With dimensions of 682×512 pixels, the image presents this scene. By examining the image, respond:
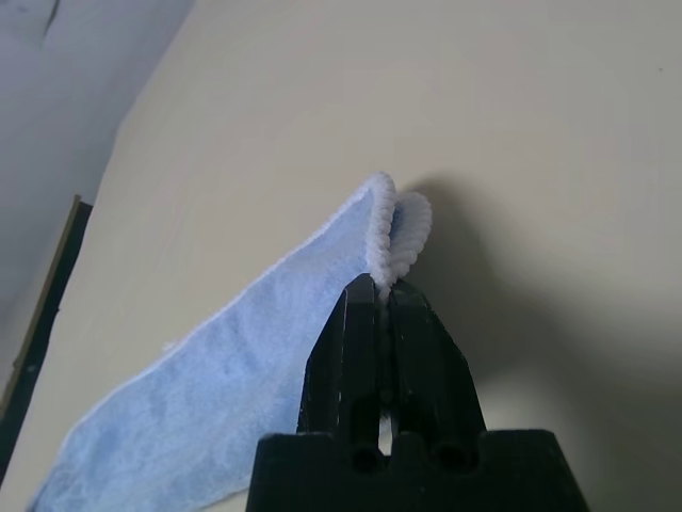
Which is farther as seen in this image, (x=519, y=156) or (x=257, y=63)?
(x=257, y=63)

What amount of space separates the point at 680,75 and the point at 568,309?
0.282ft

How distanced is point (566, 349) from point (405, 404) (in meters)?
0.080

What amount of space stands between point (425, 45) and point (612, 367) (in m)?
0.202

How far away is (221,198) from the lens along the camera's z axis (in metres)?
0.395

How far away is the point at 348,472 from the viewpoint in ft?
0.202

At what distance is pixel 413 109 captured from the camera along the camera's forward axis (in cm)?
23.2

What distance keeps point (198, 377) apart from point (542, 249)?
0.668 ft

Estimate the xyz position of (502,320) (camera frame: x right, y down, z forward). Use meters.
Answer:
(0.061, 0.024, 0.153)

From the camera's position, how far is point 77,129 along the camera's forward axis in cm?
123.1

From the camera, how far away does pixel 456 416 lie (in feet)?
0.246

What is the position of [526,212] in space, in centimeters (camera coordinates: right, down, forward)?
(7.4, -1.7, 16.0)

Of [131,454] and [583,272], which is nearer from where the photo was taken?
[583,272]

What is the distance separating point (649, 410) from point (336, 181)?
193mm

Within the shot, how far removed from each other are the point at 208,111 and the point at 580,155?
505 millimetres

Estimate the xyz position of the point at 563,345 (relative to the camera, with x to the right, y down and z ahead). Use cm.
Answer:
(7.4, 2.9, 13.4)

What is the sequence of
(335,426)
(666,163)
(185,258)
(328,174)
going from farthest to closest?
(185,258)
(328,174)
(666,163)
(335,426)

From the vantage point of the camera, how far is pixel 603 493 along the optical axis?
115 mm

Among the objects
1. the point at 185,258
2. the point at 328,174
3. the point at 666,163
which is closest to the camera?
the point at 666,163

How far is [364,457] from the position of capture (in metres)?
0.068

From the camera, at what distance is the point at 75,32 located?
102.2 centimetres

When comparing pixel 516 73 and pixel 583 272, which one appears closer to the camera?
pixel 583 272

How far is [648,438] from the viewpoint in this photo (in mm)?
112
